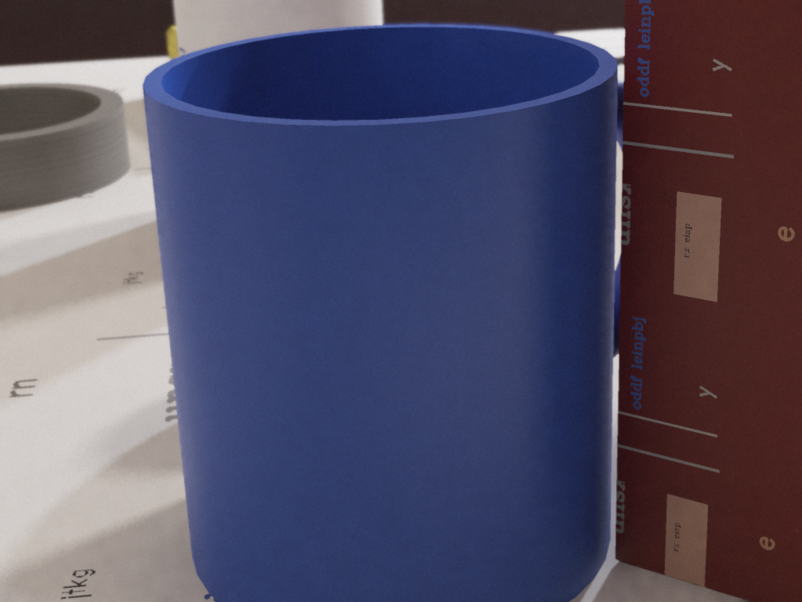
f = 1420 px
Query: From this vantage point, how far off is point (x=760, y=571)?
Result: 24.0 cm
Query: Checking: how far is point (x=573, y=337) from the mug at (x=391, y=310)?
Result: 3.4 cm
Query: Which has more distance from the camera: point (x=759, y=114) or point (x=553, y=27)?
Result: point (x=553, y=27)
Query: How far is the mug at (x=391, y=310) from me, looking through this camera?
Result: 21.3 cm
